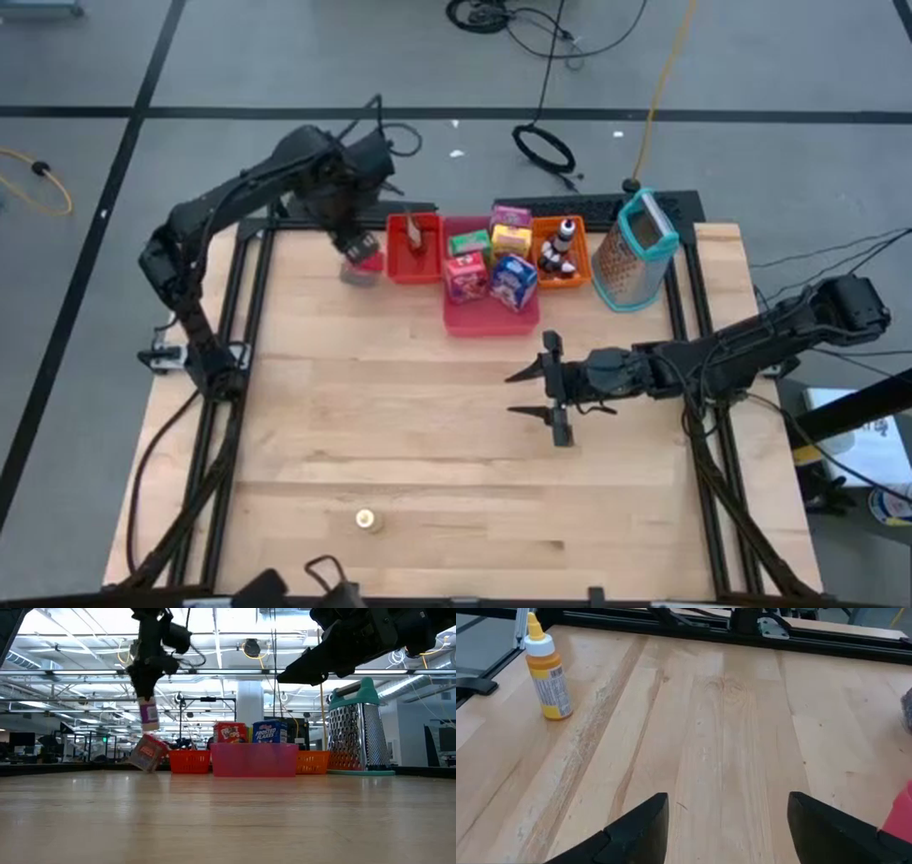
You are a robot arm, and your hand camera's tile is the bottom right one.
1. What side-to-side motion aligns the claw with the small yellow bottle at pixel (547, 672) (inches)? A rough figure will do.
left 7 in
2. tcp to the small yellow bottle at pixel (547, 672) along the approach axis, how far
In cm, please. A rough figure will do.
24 cm
